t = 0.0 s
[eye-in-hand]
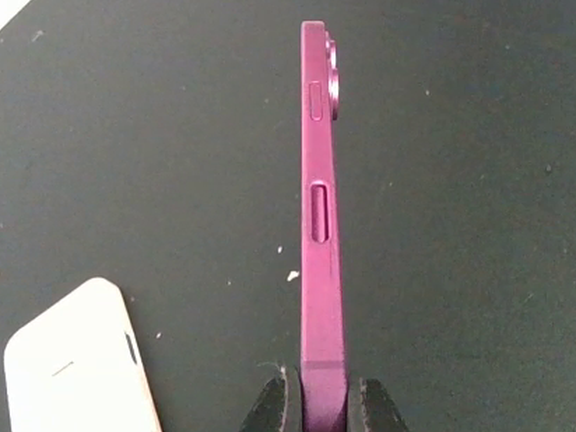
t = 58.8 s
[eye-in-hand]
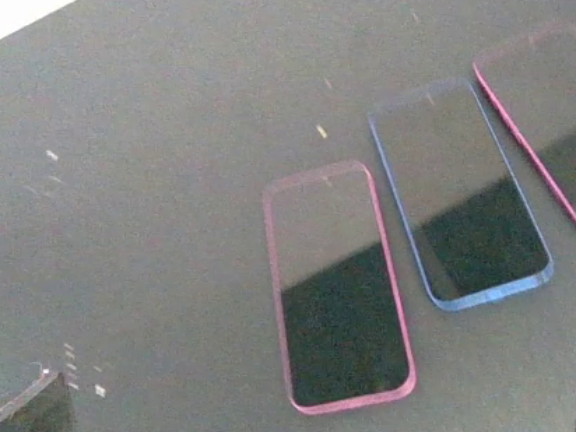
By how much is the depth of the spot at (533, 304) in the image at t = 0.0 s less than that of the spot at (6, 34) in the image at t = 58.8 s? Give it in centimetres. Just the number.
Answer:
33.6
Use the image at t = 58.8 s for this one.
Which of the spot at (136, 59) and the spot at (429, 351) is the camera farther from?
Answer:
spot at (136, 59)
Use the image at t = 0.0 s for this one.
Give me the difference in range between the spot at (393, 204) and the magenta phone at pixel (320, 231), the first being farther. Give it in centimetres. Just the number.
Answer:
16.3
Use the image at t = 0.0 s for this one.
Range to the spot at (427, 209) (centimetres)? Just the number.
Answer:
26.0
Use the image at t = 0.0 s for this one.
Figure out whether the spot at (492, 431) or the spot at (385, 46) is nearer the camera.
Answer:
spot at (492, 431)
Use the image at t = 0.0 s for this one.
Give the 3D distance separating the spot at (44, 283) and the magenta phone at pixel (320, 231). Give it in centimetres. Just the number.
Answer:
29.6
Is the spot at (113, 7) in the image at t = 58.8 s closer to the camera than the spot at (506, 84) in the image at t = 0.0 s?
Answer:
no
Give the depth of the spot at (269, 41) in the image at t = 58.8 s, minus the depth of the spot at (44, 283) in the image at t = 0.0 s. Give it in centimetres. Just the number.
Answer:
9.2
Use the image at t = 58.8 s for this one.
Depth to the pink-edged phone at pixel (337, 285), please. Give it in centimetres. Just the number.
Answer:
33.1
